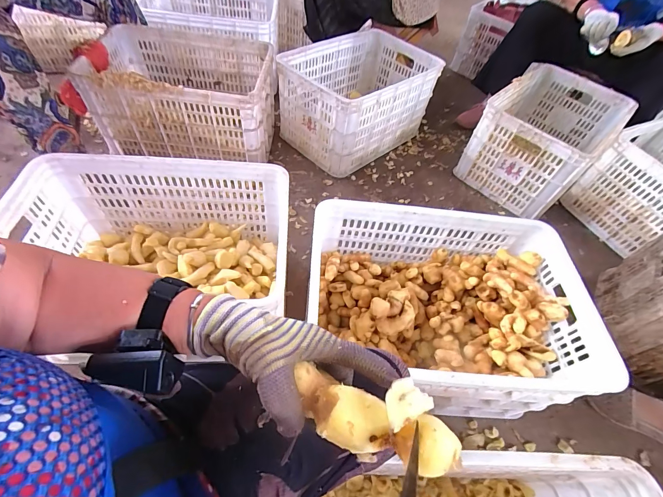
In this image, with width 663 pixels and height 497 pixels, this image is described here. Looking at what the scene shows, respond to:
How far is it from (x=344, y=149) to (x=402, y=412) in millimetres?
915

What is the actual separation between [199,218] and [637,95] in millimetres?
1489

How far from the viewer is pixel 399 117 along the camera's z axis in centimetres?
115.7

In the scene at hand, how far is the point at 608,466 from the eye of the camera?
1.441 ft

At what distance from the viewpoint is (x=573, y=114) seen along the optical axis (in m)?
1.283

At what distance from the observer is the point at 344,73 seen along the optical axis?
4.332 ft

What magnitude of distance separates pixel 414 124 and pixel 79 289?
1.271 meters

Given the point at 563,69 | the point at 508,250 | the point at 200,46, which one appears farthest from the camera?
the point at 563,69

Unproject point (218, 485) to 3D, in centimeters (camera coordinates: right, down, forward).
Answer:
(-10.3, 21.5, 29.4)

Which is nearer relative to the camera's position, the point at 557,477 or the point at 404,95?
the point at 557,477

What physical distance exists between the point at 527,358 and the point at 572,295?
155mm

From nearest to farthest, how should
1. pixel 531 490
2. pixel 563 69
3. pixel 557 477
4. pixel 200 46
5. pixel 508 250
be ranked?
pixel 557 477 → pixel 531 490 → pixel 508 250 → pixel 200 46 → pixel 563 69

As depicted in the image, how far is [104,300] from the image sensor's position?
27.6cm

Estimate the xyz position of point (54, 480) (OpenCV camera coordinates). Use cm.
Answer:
(-13.0, 10.9, 15.2)

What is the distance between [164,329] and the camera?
279mm

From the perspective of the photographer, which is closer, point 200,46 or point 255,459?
point 255,459

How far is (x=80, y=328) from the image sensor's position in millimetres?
267

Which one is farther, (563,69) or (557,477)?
(563,69)

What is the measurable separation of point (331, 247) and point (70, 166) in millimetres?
586

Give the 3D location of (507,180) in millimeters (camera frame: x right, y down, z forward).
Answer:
(597, -233, 1100)

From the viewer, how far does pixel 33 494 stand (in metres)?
0.144

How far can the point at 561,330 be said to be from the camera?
2.098ft

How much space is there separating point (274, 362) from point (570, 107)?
5.204 ft
